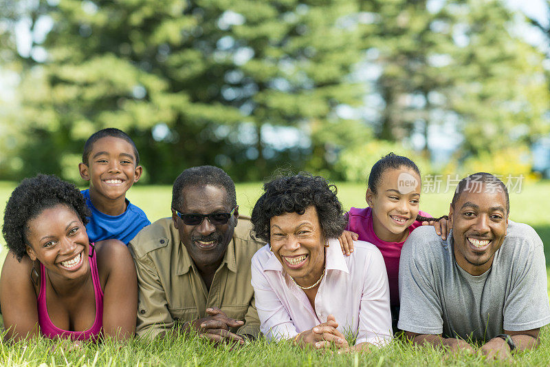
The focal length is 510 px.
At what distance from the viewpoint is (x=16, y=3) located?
30.3 metres

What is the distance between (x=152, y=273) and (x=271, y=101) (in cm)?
1824

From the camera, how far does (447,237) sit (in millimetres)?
3689

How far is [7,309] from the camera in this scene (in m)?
3.78

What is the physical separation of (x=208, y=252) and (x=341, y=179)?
61.7ft

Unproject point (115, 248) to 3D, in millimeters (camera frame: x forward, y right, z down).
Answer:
(3934, -1219, 495)

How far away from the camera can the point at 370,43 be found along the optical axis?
26.1 meters

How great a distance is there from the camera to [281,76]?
73.0ft

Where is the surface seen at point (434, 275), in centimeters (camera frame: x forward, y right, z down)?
(365, 114, 65)

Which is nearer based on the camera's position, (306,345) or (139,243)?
(306,345)

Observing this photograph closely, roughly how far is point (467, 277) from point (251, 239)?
68.5 inches

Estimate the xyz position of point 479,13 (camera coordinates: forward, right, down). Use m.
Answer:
(28.17, 11.22, -9.32)

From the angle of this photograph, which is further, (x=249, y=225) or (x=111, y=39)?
(x=111, y=39)

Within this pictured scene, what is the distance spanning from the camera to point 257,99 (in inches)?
885

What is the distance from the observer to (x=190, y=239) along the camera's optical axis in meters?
3.95

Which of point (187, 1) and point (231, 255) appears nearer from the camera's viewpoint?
point (231, 255)

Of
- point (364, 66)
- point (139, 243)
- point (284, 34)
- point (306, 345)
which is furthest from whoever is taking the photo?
point (364, 66)

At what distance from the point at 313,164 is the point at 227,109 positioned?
14.9 ft

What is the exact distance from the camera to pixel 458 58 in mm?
28125

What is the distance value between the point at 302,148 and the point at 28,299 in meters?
21.0

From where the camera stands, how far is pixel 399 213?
4059mm

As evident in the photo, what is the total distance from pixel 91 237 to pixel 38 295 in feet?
2.37

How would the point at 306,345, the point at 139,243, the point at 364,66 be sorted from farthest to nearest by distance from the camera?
the point at 364,66 → the point at 139,243 → the point at 306,345
